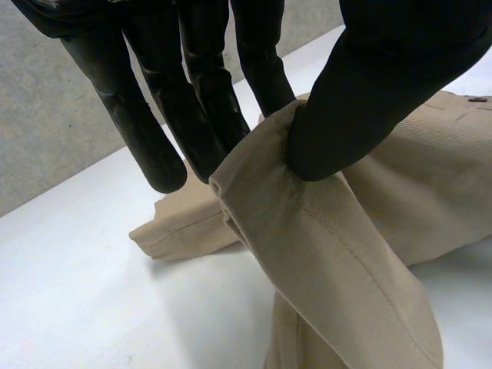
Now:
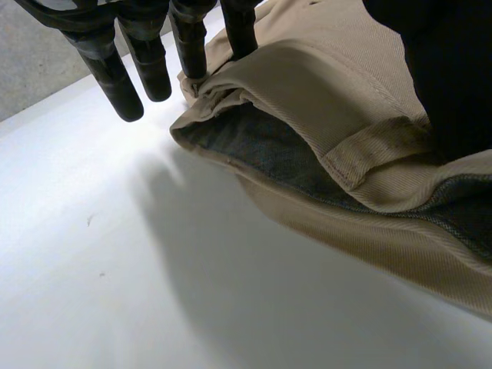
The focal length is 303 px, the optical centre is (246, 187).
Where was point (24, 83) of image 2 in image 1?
[92, 147]
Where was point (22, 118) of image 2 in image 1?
[93, 176]
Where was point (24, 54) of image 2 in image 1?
[94, 126]
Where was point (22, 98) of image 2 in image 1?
[89, 157]
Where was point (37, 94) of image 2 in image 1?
[99, 154]
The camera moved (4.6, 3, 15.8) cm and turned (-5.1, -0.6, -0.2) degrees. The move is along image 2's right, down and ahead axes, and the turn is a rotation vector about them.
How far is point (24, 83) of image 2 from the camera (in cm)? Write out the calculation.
In image 1: (92, 147)
Lens distortion: small
Without the rotation = (92, 147) rotated by (5.1, 0.6, 0.2) degrees = (94, 119)
Parallax in x = 94 − 24 = 70 px
Pixels from centre = 94 − 246 = -152 px
Depth = (focal length × move right − pixels from centre × move ahead) / parallax = (303 × 4.6 − (-152) × 15.8) / 70 = (1393.8 − (-2401.6)) / 70 = 3795.4 / 70 = 54.2 cm
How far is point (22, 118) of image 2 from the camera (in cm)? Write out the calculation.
In image 1: (93, 176)
Lens distortion: small
Without the rotation = (93, 176) rotated by (5.1, 0.6, 0.2) degrees = (96, 148)
Parallax in x = 96 − 22 = 74 px
Pixels from centre = 96 − 246 = -150 px
Depth = (focal length × move right − pixels from centre × move ahead) / parallax = (303 × 4.6 − (-150) × 15.8) / 74 = (1393.8 − (-2370)) / 74 = 3763.8 / 74 = 50.9 cm
